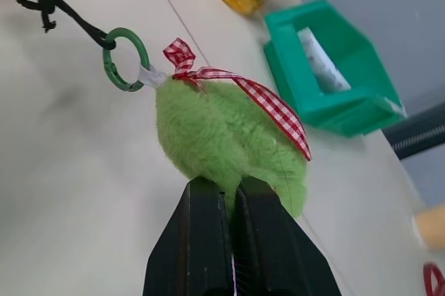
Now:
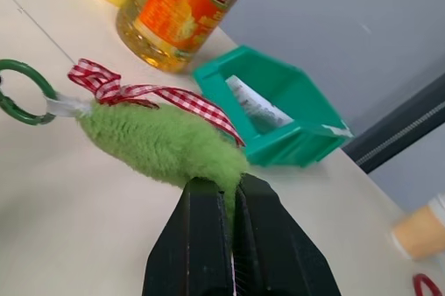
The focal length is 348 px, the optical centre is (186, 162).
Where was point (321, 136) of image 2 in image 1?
[379, 108]
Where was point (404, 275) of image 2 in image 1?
[416, 263]
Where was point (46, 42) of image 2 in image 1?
out of view
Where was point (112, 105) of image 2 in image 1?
moved
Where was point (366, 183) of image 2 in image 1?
[398, 169]
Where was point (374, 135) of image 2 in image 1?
[414, 124]
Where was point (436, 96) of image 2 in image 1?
out of view
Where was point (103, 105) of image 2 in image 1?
moved
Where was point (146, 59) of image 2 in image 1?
out of view
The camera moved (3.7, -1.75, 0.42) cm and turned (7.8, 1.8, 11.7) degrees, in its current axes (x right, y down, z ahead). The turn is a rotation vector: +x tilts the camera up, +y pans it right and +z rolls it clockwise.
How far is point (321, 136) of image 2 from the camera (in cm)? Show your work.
Same point in image 1: (379, 108)
Lens distortion: small
With the camera's turn undone = (379, 108) rotated by (-7.8, -1.8, -11.7) degrees = (352, 121)
Parallax in x = 352 - 321 = 31 px
Pixels from centre = 352 - 186 = 166 px
Depth = (focal length * move right - pixels from centre * move ahead) / parallax = (348 * 3.7 - 166 * 0.42) / 31 = (1287.6 - 69.72) / 31 = 1217.88 / 31 = 39.3 cm
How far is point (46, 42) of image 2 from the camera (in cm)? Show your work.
Same point in image 1: out of view, so can't triangulate
Depth ≈ 30.2 cm
